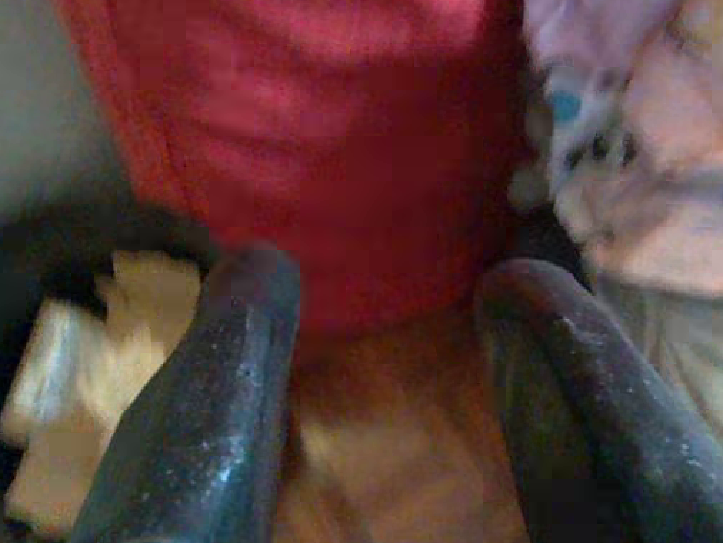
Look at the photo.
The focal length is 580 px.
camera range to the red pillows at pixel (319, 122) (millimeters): 397
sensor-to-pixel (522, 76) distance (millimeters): 414
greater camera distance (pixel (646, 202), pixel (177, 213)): pixel (177, 213)
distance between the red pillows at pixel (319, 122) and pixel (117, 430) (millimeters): 355
